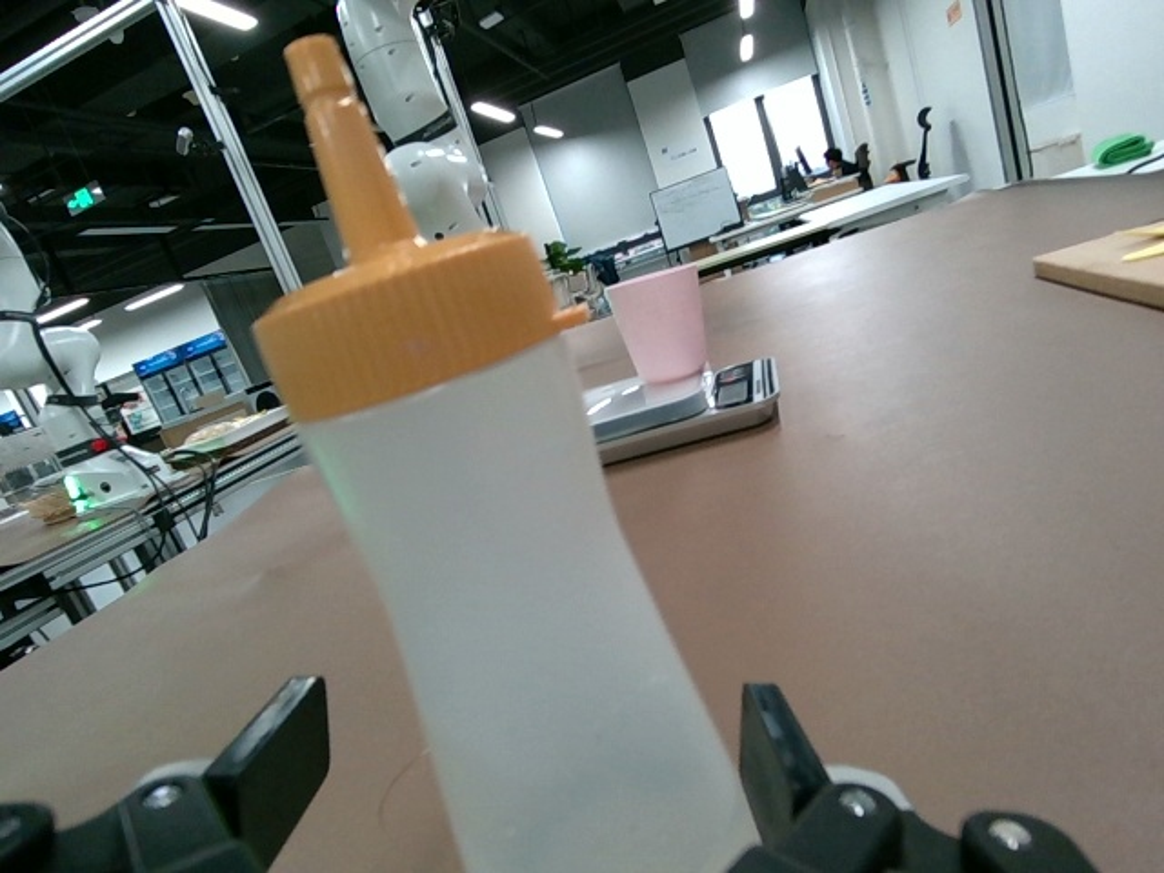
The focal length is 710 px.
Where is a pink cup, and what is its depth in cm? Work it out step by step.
Pixel: (657, 308)
Edges: (649, 273), (676, 379)
Size in pixels = sqrt((676 - 649)^2 + (379 - 273)^2) = 109 px
Actual size ≈ 8.6 cm
Depth = focal length * actual size / size in pixels = 710 * 8.6 / 109 = 56.0 cm
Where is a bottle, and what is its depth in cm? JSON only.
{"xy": [422, 371], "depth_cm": 10.5}
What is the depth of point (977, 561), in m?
0.26
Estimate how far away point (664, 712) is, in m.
0.13
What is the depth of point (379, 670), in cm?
33.7
